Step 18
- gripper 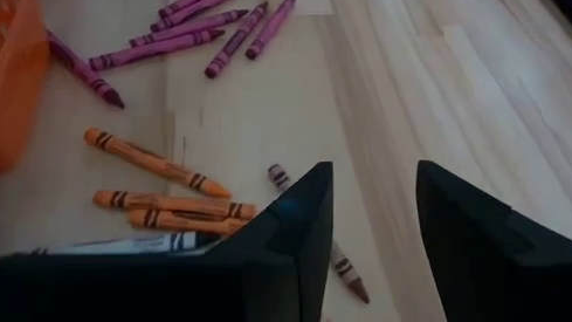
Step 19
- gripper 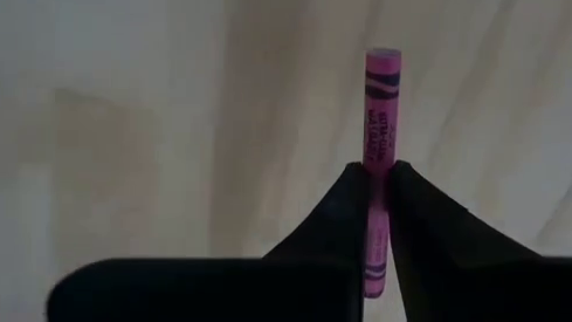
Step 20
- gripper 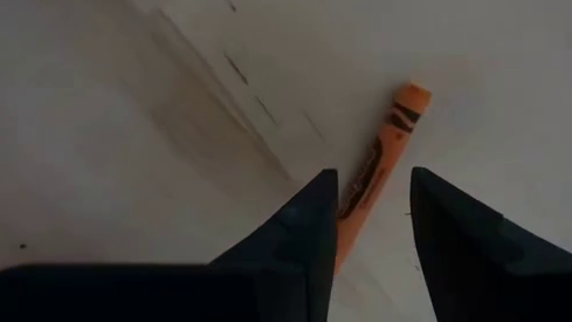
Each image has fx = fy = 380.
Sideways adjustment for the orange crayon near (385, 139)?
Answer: 0.3 cm right.
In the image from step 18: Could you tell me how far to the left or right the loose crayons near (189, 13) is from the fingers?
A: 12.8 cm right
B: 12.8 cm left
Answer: B
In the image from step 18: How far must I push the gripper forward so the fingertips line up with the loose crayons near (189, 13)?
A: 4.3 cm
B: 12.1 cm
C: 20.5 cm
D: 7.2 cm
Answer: C
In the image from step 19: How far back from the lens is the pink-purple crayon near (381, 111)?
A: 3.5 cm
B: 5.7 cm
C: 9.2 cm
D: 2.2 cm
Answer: C
